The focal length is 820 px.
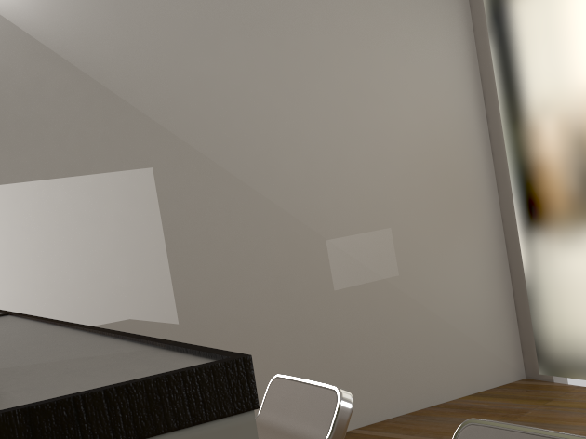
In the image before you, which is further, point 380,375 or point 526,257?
point 526,257

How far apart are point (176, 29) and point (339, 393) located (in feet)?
9.95

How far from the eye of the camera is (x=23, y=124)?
409cm

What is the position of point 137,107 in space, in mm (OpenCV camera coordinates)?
(-822, -591, 4361)

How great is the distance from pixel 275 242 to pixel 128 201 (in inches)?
34.3

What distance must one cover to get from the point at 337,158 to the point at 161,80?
1141 mm

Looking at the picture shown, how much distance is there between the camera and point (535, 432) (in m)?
1.36

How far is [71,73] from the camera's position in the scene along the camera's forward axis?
421cm

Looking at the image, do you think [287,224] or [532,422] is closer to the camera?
[532,422]

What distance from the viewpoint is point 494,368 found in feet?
17.5

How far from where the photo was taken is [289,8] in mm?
4822

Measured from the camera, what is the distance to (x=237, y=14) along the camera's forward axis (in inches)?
184

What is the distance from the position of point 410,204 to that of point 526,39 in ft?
4.00

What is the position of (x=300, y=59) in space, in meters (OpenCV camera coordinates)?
(0.05, -0.94, 4.84)

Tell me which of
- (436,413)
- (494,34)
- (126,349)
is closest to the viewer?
(126,349)

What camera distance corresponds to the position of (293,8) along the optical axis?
4833mm

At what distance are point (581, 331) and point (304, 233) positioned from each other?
1772mm

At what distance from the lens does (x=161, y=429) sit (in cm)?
76

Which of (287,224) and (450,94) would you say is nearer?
(287,224)

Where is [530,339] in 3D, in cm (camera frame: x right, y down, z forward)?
(155, 78, 536)

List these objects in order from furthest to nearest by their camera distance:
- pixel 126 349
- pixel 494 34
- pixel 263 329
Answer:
pixel 494 34, pixel 263 329, pixel 126 349

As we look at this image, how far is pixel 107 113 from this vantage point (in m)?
4.29

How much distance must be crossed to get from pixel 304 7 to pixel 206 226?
56.9 inches
